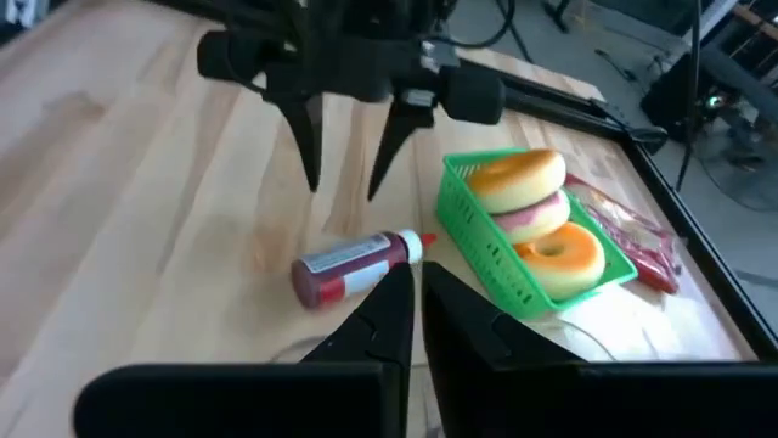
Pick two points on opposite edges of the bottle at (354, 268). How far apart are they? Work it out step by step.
Real size ≈ 10.4 cm
Edges: (294, 287), (426, 246)
Apparent size = sqrt((426 - 294)^2 + (287 - 246)^2) = 138 px
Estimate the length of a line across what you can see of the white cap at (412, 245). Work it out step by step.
Real size ≈ 2.6 cm
Edges: (406, 229), (418, 261)
Apparent size = sqrt((418 - 406)^2 + (261 - 229)^2) = 34 px
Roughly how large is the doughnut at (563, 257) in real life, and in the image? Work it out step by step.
Real size ≈ 4.9 cm
Edges: (551, 234), (580, 291)
Apparent size = sqrt((580 - 551)^2 + (291 - 234)^2) = 64 px
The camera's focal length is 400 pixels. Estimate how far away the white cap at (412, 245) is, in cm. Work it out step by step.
Depth = focal length * real size / apparent size = 400 * 2.6 / 34 = 30.6 cm
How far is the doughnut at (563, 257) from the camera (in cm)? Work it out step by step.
Depth = focal length * real size / apparent size = 400 * 4.9 / 64 = 30.6 cm
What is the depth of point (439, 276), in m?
0.093
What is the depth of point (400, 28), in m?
0.190
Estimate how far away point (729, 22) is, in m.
2.895
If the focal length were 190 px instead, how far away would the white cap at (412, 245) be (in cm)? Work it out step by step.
Depth = focal length * real size / apparent size = 190 * 2.6 / 34 = 14.5 cm
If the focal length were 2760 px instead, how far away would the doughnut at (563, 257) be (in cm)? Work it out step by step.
Depth = focal length * real size / apparent size = 2760 * 4.9 / 64 = 211.3 cm
